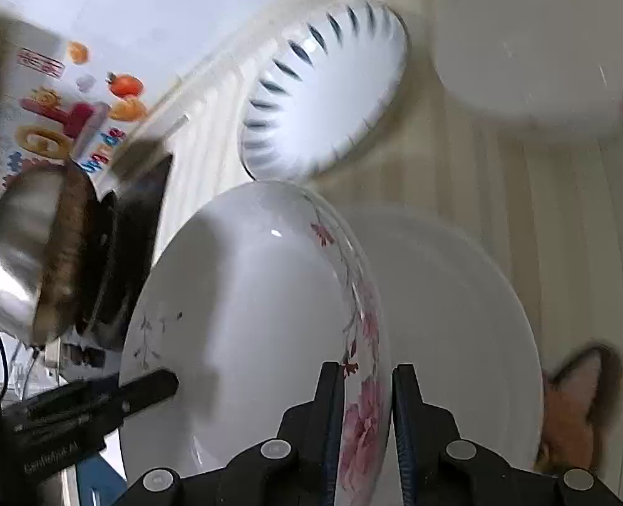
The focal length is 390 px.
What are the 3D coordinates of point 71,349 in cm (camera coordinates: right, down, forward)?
(-47.3, 17.5, 63.2)

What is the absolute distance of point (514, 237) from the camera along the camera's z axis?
184 millimetres

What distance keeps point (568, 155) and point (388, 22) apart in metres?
0.182

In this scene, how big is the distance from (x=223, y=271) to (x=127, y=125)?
1.695ft

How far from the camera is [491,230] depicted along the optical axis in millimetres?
193

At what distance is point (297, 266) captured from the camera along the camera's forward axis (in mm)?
178

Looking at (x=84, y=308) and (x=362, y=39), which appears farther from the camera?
(x=84, y=308)

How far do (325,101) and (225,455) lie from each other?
0.908ft

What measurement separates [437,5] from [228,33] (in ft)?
0.833

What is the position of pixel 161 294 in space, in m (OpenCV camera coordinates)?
(-0.093, 0.024, 0.225)

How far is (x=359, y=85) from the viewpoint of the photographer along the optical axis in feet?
0.958

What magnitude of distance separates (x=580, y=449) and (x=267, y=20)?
460 millimetres

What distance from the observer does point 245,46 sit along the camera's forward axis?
1.343 feet

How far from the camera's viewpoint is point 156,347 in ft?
0.735

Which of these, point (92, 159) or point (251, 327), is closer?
point (251, 327)

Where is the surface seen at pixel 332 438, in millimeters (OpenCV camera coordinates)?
(4, 44, 85)

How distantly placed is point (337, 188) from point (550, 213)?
0.498 feet

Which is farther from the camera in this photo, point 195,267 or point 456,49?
point 195,267

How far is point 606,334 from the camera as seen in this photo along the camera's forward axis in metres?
0.139

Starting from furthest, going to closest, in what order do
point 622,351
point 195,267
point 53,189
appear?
point 53,189 → point 195,267 → point 622,351

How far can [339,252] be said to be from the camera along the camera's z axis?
146 millimetres

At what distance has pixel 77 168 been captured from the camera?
483 mm

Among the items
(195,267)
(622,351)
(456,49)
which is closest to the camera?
(622,351)
